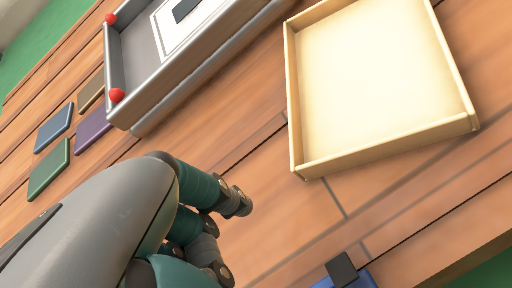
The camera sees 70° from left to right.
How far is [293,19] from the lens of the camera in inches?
14.84

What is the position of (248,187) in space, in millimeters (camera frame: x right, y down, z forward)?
(-7, 39, 332)

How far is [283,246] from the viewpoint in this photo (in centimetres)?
28.2

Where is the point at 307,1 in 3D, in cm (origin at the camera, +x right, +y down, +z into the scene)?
(5.8, -16.0, 41.3)

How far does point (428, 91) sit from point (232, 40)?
23.3 cm

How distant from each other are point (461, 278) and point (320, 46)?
0.256 m

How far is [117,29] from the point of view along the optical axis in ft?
2.085

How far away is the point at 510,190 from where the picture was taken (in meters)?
0.212

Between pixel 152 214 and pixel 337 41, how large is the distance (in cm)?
28.8

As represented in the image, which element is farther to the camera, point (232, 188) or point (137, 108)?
point (137, 108)

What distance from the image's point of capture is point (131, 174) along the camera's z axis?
0.117 meters

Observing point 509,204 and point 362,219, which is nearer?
point 509,204

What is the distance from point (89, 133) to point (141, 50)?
0.493ft

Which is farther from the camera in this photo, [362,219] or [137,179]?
[362,219]

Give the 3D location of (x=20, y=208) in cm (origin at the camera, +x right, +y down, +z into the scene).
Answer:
(-39.0, 10.7, 60.8)

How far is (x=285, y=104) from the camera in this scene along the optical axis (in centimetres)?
35.0

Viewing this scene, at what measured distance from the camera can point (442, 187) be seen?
231 millimetres

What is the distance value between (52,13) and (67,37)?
4.307ft

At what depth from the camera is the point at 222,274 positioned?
16.0 centimetres

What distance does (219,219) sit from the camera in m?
0.334

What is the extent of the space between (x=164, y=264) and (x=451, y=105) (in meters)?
0.230

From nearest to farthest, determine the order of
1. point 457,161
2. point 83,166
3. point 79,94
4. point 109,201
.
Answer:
point 109,201
point 457,161
point 83,166
point 79,94

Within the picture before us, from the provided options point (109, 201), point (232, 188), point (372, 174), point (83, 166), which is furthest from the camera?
point (83, 166)
